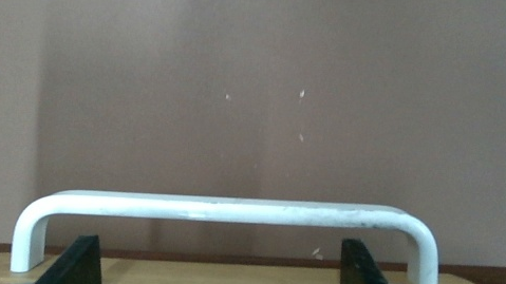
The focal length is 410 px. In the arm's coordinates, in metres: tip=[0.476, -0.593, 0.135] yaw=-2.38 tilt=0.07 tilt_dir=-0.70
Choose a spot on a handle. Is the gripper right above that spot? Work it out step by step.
Handle: at (221, 210)
Spot straight below the gripper: (234, 184)
Offset right in the picture ≈ 0.001 m
Offset up in the picture ≈ 0.021 m (measured parallel to the ground, though from here the point appears below the landing spot)
Picture right, in the arm's axes = (cos(yaw), sin(yaw)) = (cos(-2.38), sin(-2.38)) = (-0.724, -0.690)
Picture up, in the arm's axes = (-sin(yaw), cos(yaw)) = (0.690, -0.724)
Move = offset right * picture right + offset up * picture up = 0.001 * (-0.724, -0.690) + 0.021 * (0.690, -0.724) = (0.014, -0.016) m
Target = tip + move = (0.476, -0.593) + (0.014, -0.016) = (0.490, -0.609) m
Distance to move = sqrt(0.014^2 + (-0.016)^2) = 0.021 m
Lined up (within 0.02 m)? 0.021 >= 0.02, so no
